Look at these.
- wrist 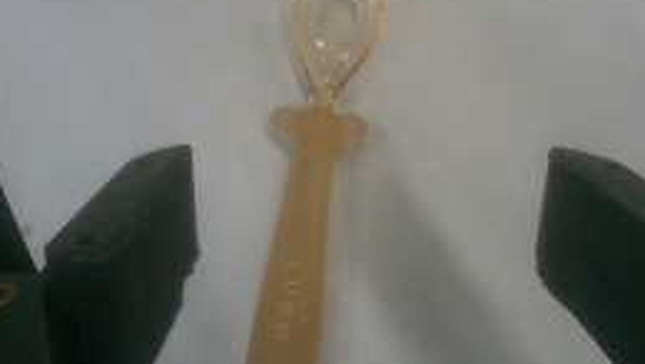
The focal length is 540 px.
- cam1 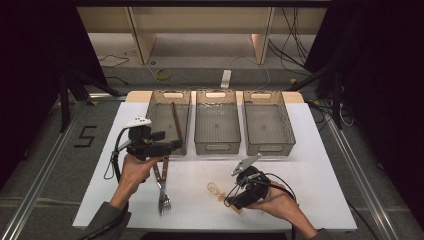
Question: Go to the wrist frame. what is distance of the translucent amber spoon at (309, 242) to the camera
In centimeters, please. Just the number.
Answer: 14.4

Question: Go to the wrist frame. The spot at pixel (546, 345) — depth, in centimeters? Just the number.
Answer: 14.7

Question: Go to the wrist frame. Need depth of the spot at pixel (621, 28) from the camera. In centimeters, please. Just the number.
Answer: 15.9

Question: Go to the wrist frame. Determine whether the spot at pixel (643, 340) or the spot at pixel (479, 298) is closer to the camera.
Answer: spot at pixel (643, 340)

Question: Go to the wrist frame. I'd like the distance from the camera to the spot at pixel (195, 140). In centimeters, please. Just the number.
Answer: 16.5

